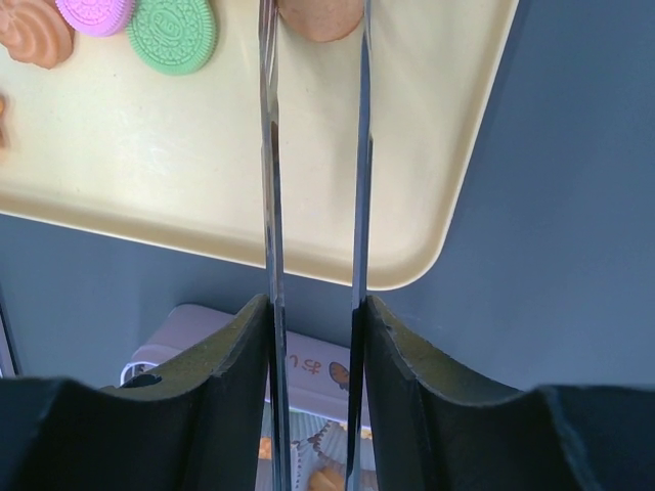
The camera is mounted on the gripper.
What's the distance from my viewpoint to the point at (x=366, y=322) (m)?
0.129 metres
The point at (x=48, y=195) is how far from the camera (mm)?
242 millimetres
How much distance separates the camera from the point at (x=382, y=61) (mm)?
189 millimetres
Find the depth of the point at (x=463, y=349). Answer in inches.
9.9 inches
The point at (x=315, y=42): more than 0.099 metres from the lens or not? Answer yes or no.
Yes
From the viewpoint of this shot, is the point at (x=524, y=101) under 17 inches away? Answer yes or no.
Yes
